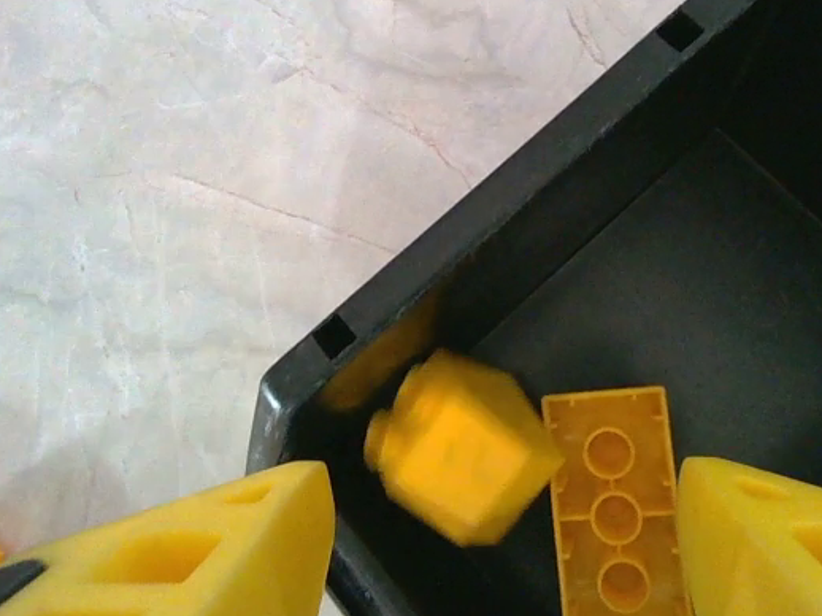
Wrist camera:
If you read the photo like a line of English text, does the black bin @ (x=756, y=227) come before or after the middle? -> after
Swinging the camera left or right would put the black bin @ (x=756, y=227) closer to the centre of view. Which is it? -> right
